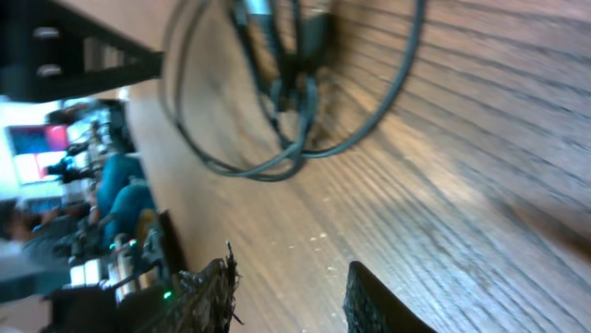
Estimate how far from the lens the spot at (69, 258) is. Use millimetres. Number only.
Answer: 1457
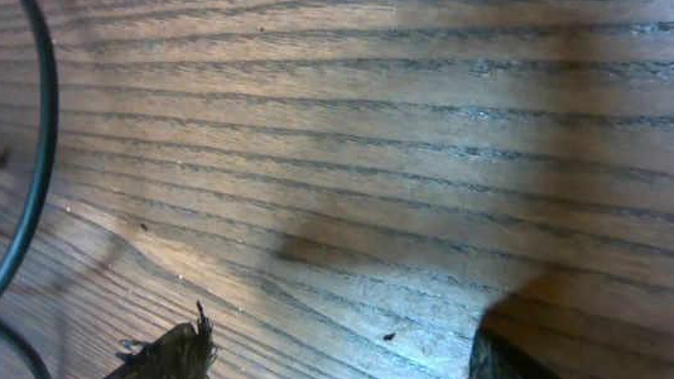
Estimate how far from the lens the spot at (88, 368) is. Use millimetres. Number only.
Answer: 172
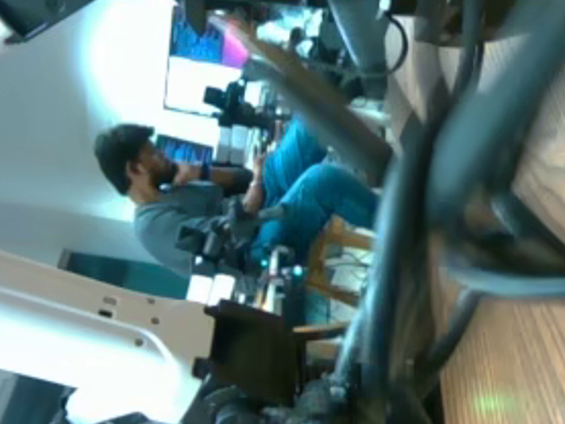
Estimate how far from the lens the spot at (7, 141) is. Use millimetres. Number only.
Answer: 3235
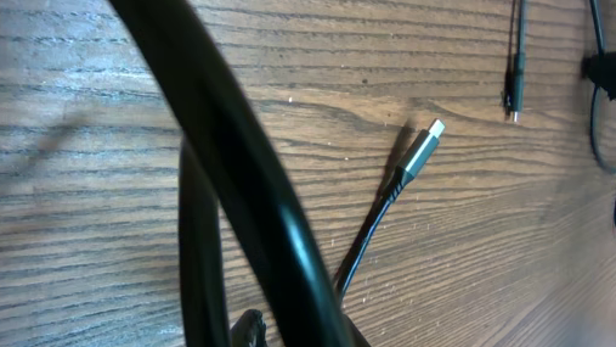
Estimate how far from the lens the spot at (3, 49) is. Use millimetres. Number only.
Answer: 92
